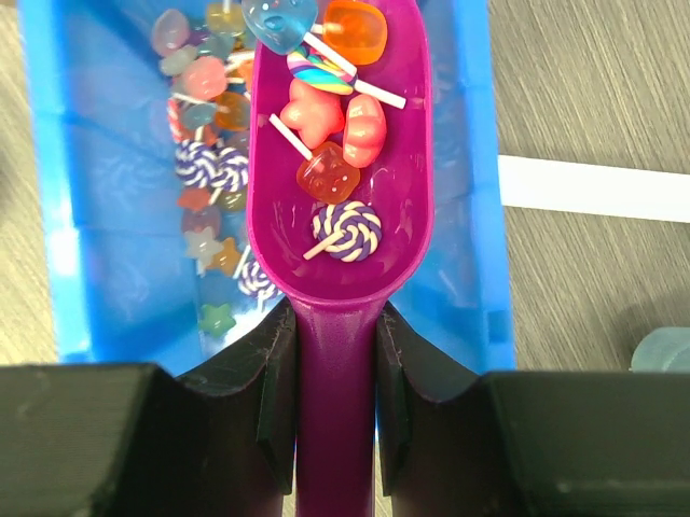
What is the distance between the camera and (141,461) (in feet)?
0.125

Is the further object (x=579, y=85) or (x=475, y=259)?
(x=579, y=85)

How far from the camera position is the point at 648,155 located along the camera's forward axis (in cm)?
27.4

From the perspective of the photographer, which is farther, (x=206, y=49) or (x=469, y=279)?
(x=206, y=49)

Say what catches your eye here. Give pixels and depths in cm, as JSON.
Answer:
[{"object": "magenta scoop", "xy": [340, 355], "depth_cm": 11.7}, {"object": "bin", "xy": [65, 215], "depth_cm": 13.4}]

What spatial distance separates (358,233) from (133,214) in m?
0.096

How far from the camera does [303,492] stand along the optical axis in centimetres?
12.0

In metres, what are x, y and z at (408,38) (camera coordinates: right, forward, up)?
(0.019, 0.128, 0.067)

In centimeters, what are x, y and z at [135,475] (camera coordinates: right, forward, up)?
(-1.9, 3.7, -1.9)

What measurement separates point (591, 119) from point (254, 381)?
282 mm

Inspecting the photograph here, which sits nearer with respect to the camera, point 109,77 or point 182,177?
point 109,77

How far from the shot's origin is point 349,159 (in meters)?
0.134

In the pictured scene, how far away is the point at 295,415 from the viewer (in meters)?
0.122

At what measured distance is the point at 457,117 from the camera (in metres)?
0.149

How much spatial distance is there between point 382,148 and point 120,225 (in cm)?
10.3

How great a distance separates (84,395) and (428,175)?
10.6 centimetres

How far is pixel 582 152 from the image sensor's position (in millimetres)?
270

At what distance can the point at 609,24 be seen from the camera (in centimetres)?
25.8
